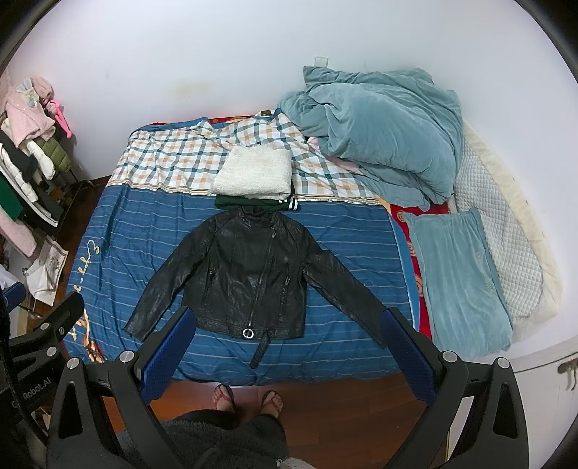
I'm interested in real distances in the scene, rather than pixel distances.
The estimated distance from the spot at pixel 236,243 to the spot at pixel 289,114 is 80.2cm.
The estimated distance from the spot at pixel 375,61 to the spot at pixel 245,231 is 131.1cm.
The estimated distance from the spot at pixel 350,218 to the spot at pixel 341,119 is 45.9cm.
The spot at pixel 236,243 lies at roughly 81.2cm from the camera.
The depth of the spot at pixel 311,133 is 105.6cm.
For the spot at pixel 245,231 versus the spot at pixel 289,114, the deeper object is the spot at pixel 289,114.
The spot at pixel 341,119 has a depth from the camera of 87.0cm.
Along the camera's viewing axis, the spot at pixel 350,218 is 90.7cm out.
